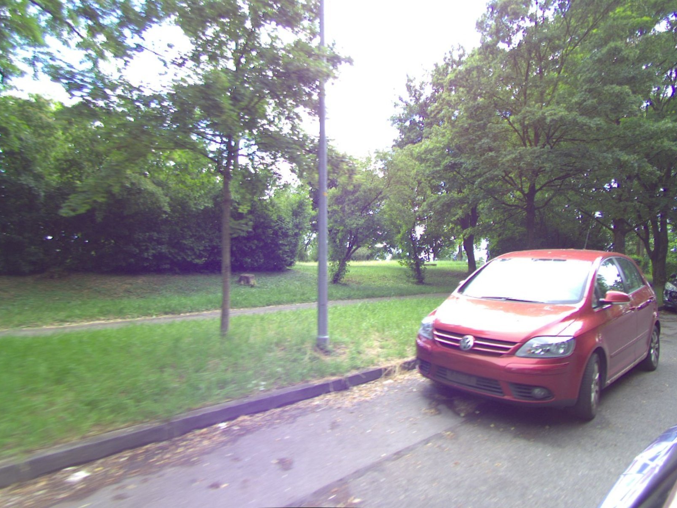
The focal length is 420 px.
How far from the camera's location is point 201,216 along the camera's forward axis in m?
14.9

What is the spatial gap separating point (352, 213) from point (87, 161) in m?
9.42

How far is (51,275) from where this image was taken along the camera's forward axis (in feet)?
38.6

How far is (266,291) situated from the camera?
44.7ft

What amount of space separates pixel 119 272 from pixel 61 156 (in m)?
3.83

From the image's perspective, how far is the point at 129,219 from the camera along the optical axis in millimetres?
13232

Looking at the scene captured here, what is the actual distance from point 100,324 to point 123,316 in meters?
1.10

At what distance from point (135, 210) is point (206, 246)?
9.09 ft

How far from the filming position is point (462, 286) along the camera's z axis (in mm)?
5344

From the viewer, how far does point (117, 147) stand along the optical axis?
619 cm

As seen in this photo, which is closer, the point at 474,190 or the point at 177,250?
the point at 474,190

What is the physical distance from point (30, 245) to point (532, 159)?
15561 millimetres

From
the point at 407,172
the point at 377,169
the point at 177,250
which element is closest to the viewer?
the point at 177,250

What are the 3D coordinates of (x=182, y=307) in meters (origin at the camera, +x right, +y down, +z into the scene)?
(-4.01, 1.32, 10.55)

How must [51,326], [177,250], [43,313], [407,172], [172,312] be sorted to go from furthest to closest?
[407,172]
[177,250]
[172,312]
[43,313]
[51,326]

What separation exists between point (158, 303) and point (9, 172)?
242 inches

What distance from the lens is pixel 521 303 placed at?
4.41m

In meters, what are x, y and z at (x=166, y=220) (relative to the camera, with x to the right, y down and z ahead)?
(-5.98, -1.11, 14.21)

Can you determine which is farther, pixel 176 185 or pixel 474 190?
pixel 176 185

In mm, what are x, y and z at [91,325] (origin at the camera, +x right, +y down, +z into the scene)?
(-5027, 1397, 8265)

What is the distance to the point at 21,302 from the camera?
970cm

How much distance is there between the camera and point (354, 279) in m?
18.7

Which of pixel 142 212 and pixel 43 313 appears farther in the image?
pixel 142 212
